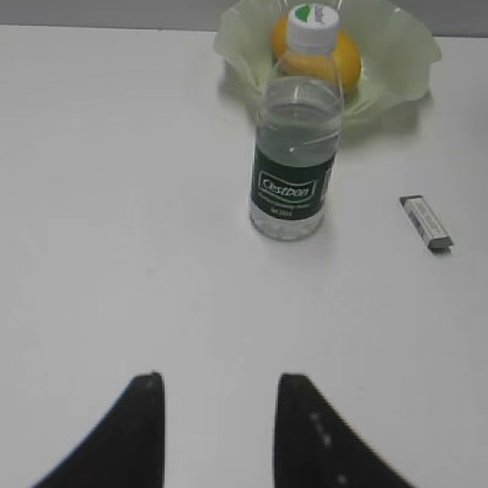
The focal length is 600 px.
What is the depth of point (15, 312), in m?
0.42
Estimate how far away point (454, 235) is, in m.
0.48
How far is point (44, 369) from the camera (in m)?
0.39
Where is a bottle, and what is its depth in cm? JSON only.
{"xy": [301, 105], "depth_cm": 39.1}
